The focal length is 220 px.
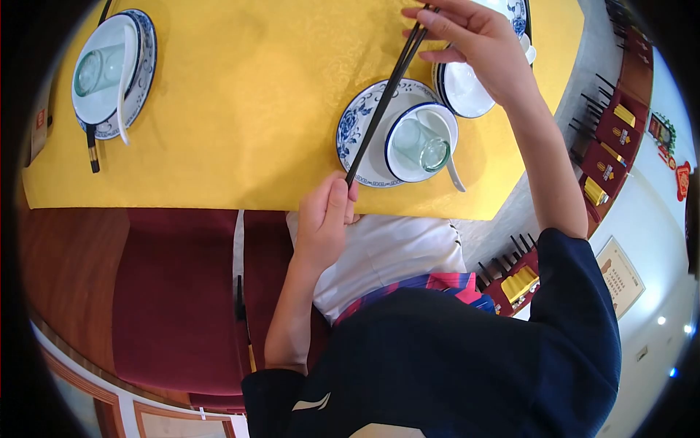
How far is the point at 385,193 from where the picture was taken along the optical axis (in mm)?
369

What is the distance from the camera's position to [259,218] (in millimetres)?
620

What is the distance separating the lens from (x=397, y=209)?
0.409m

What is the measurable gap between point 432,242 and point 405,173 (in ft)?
0.713

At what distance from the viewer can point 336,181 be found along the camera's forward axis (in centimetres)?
24.1

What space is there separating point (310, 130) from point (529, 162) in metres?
0.266

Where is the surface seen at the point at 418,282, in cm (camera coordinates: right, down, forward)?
(11.3, 11.5, 42.6)

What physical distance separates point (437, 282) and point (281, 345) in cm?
31.4

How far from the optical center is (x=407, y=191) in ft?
1.264

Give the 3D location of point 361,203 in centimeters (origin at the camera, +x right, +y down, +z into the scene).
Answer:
(-0.1, -3.4, 36.3)

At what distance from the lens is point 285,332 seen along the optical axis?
0.970 feet

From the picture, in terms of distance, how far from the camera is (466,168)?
1.301 feet

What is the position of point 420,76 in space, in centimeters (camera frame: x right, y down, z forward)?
(7.6, -19.2, 23.8)

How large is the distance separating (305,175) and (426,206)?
24.7cm

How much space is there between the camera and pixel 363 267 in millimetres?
476

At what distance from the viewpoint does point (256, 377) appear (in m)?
0.266

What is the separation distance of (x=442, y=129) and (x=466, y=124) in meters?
0.107
